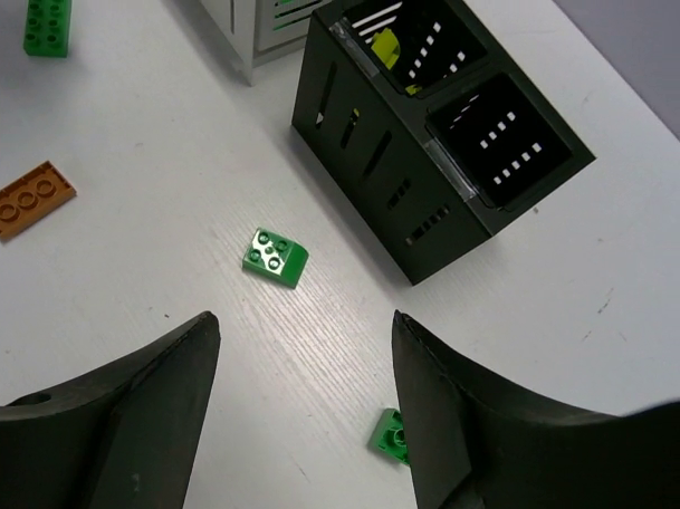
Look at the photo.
A sideways reach starts at the small green studded plastic brick @ (274, 256) and ends at the green lego @ (56, 19). Which image direction is that, left or right? left
Switching this landscape shot to portrait by rotating it 90 degrees to the left, is the small green studded plastic brick @ (274, 256) below or above the green lego @ (56, 19)? above
